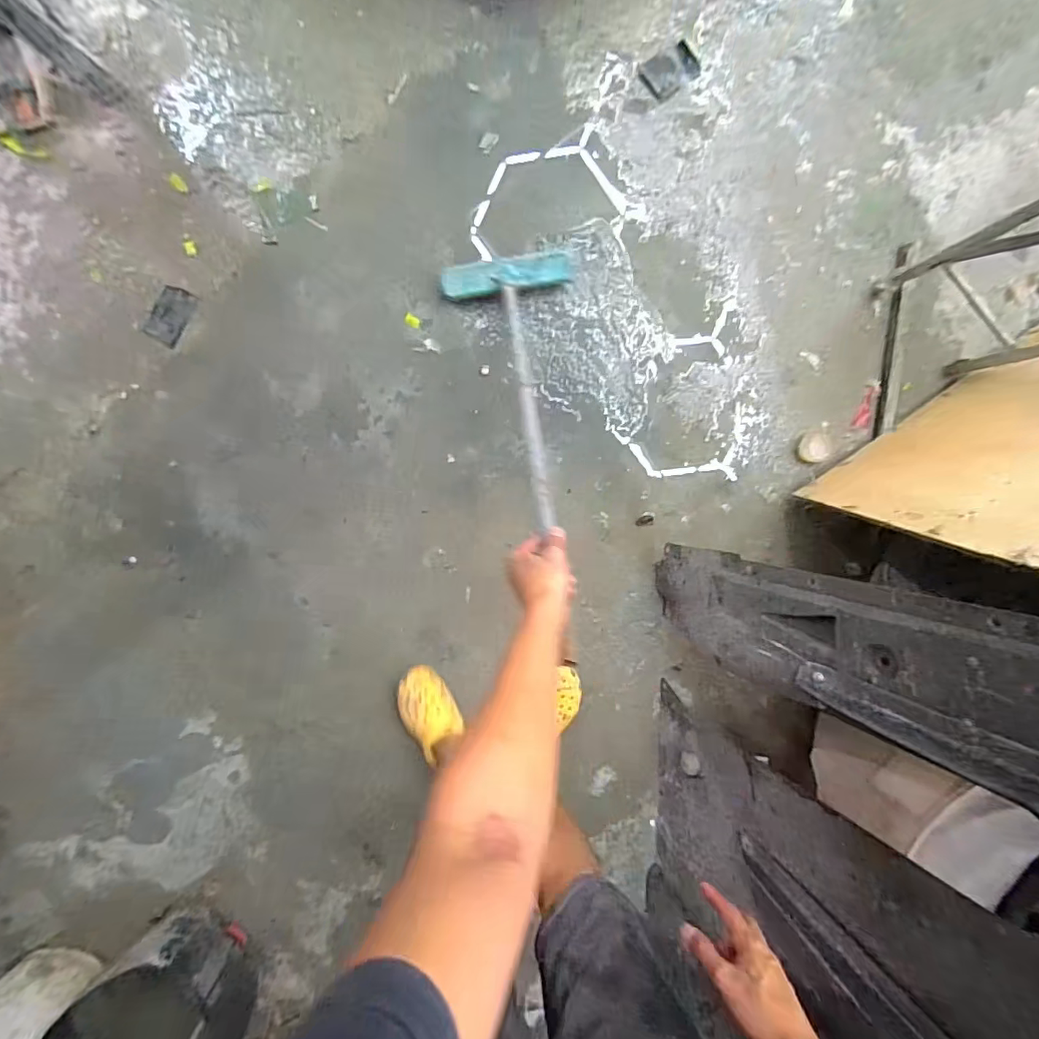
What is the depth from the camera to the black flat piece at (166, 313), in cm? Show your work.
Edges: (185, 289), (156, 341)
Real span across the view ≈ 12.1 cm
Span in pixels = √((185 - 156)² + (341 - 289)²) = 60 px
Focal length ≈ 520 px
Depth = focal length · real span / span in pixels = 520 · 12.1 / 60 = 104.9 cm
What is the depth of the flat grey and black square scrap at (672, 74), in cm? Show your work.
Edges: (645, 87), (695, 54)
Real span across the view ≈ 11.6 cm
Span in pixels = √((695 - 645)² + (87 - 54)²) = 60 px
Depth = focal length · real span / span in pixels = 520 · 11.6 / 60 = 100.5 cm
